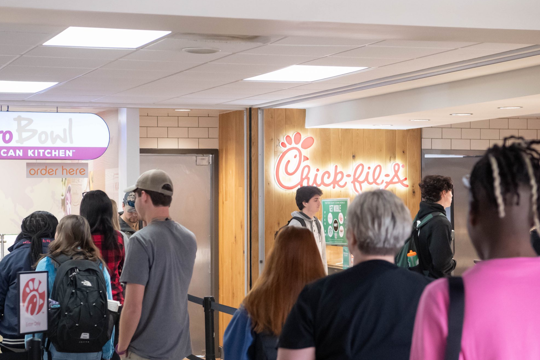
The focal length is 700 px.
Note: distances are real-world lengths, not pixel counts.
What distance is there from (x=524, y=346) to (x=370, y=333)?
513mm

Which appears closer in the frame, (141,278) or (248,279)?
(141,278)

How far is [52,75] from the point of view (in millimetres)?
5587

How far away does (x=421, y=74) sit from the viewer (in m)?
5.49

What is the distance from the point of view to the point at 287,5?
3.33 meters

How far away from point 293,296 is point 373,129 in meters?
6.07

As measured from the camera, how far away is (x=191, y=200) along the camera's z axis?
29.1 feet

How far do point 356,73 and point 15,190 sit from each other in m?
6.19

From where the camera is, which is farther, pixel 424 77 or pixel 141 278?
pixel 424 77

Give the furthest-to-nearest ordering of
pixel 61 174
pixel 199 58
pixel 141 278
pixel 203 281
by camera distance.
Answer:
pixel 203 281
pixel 61 174
pixel 199 58
pixel 141 278

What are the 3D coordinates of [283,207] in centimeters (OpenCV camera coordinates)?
(15, 31, 794)

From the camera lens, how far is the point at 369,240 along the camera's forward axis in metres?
1.90

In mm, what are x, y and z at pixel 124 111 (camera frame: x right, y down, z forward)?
(-1612, -762, 7780)

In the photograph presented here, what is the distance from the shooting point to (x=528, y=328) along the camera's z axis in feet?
4.37

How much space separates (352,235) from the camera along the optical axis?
1.95 m

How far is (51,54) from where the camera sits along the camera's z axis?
461cm

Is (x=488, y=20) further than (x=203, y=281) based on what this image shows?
No

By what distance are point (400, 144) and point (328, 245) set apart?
5.02 feet

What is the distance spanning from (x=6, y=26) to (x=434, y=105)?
370 centimetres

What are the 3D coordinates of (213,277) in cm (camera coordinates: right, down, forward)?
(-71, 123, 891)

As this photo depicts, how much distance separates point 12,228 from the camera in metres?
10.0

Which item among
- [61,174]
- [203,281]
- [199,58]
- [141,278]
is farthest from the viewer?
[203,281]

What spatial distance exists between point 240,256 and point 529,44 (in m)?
4.72
